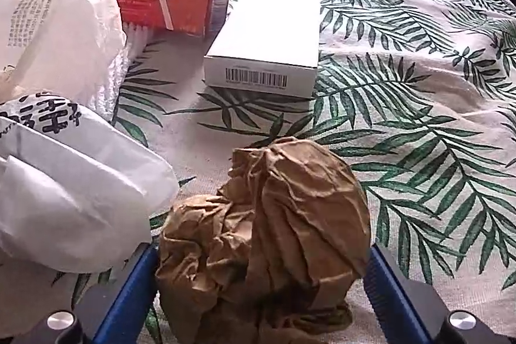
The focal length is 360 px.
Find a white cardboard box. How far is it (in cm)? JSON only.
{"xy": [264, 47], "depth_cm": 21.3}
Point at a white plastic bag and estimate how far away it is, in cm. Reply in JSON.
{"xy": [68, 193], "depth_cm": 10.1}
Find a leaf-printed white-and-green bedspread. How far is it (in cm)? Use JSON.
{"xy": [499, 196], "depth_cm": 16.5}
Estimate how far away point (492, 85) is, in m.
0.26
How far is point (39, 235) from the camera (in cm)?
9.8
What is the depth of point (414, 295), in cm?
8.3
